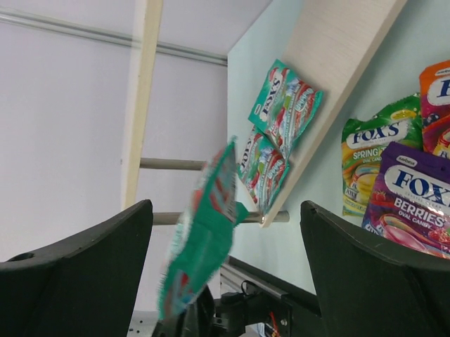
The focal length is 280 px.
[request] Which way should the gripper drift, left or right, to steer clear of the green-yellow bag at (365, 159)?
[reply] left
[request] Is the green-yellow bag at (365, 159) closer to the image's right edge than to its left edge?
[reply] yes
